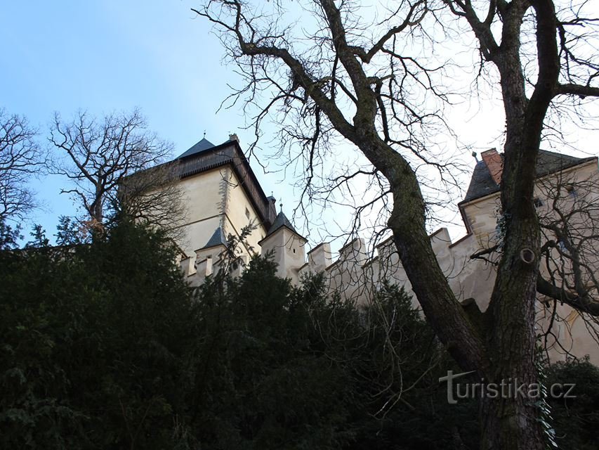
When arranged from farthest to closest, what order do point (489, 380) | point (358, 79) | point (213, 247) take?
point (213, 247) > point (358, 79) > point (489, 380)

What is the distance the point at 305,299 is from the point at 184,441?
289cm

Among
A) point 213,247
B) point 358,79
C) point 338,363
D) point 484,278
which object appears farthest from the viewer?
point 213,247

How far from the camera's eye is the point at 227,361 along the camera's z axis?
533 centimetres

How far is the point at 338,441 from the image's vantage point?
543cm

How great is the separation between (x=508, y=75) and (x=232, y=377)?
4.07 m

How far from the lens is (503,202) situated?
12.5 feet

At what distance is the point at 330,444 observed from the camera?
5.17m

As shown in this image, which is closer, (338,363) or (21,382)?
(21,382)

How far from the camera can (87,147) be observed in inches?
641

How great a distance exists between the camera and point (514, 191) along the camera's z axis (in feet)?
11.4

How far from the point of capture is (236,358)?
6060mm

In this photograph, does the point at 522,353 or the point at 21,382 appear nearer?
the point at 522,353

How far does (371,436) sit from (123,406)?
10.2ft

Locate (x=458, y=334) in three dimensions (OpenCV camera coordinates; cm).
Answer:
(99, 68, 319)

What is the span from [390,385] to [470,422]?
3.69 metres

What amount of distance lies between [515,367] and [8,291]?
15.2ft

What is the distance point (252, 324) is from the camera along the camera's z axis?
6580 millimetres

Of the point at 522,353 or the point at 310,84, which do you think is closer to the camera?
the point at 522,353

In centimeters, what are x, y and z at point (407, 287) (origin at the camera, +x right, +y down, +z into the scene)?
(230, 133, 1088)

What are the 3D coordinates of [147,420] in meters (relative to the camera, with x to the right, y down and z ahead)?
(-1.43, 1.83, 4.78)

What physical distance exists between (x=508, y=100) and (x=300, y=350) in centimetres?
435

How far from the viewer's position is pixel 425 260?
139 inches
